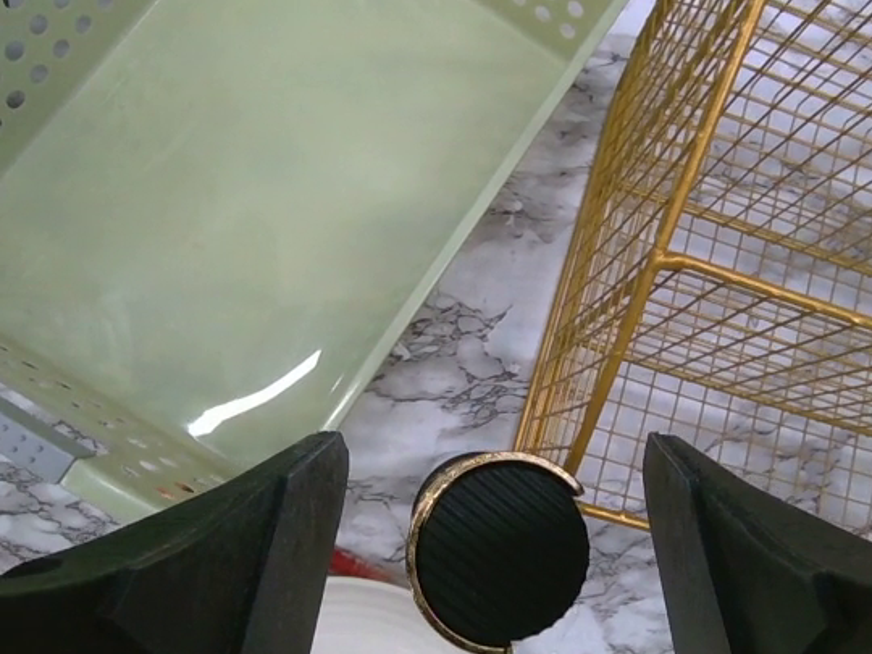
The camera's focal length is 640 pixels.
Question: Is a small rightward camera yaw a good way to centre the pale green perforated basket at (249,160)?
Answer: no

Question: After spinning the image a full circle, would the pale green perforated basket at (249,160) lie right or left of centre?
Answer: left

